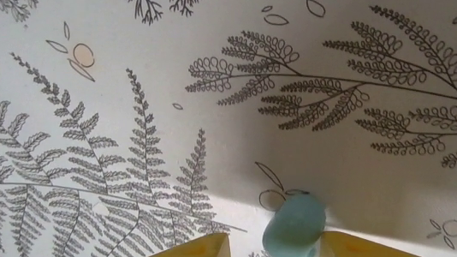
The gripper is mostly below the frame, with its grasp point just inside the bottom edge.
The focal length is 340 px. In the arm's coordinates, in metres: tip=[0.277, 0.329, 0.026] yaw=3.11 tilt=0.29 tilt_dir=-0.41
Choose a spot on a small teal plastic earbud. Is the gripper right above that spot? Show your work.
Small teal plastic earbud: pixel (294, 230)
Where the gripper would land: (276, 243)
Offset right in the picture ≈ 0.005 m
Offset up in the picture ≈ 0.003 m
Picture right, in the arm's axes = (cos(yaw), sin(yaw)) = (cos(3.11), sin(3.11)) = (-1.000, 0.032)
Picture up, in the arm's axes = (-sin(yaw), cos(yaw)) = (-0.032, -1.000)
Move = offset right * picture right + offset up * picture up = 0.005 * (-1.000, 0.032) + 0.003 * (-0.032, -1.000) = (-0.005, -0.003) m
Goal = tip + move = (0.277, 0.329) + (-0.005, -0.003) = (0.272, 0.326) m
Distance to move = sqrt((-0.005)^2 + (-0.003)^2) = 0.006 m
Lined up (within 0.02 m)? 0.006 < 0.02, so yes
